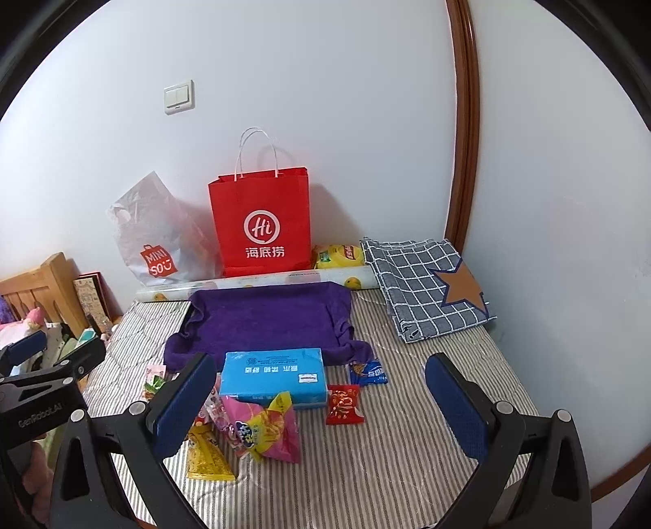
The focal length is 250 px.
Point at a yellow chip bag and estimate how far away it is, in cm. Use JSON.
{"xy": [340, 255], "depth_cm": 67.2}
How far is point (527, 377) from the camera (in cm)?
42.3
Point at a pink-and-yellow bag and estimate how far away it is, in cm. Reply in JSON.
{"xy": [269, 433], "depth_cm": 26.6}
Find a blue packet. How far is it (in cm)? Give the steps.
Position in the image: (368, 372)
Endpoints: (349, 374), (383, 371)
Span in pixels = sqrt((383 - 349)**2 + (374 - 371)**2) = 34 px
Physical span ~ 5.7 cm
Depth = focal length * physical span / span in pixels = 250 * 5.7 / 34 = 41.9 cm
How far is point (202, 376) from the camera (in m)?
0.094
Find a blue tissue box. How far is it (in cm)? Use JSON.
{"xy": [274, 377], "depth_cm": 34.0}
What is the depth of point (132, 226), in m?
0.448
